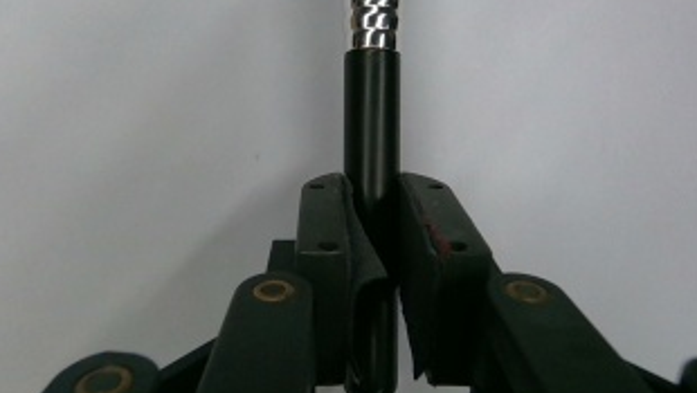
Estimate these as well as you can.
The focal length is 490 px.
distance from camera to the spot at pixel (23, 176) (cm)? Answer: about 11.5 cm
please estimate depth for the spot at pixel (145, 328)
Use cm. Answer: about 11.7 cm
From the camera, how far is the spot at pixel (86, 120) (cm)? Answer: about 11.7 cm
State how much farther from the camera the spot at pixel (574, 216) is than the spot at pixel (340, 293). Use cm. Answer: about 5.7 cm
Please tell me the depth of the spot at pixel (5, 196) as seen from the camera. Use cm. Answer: about 11.5 cm
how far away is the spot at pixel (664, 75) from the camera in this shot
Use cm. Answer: about 13.3 cm
